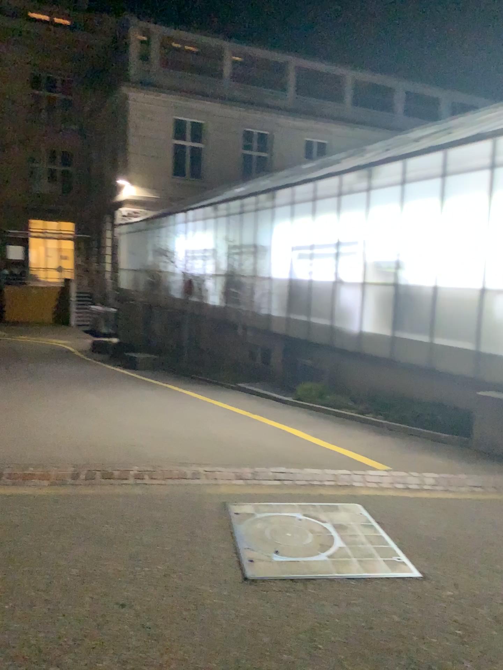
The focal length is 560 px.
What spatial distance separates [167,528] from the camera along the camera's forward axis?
12.4 feet

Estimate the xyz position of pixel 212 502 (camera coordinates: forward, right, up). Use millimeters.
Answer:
(4273, -294, -1345)

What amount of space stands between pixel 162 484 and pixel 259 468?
2.97ft

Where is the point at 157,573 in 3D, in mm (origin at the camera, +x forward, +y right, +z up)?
(3211, -539, -1419)

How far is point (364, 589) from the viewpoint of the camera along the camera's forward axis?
3.17m

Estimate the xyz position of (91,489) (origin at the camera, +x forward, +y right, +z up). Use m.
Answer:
(4.35, -1.24, -1.27)

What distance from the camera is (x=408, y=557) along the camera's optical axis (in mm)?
3586

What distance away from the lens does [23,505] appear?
4.01 metres

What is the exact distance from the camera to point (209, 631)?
8.93 ft

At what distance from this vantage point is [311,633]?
9.02 ft

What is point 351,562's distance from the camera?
3.45m

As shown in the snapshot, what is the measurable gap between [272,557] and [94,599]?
1.10 m

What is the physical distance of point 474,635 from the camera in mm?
2801

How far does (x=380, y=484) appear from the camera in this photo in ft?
15.9
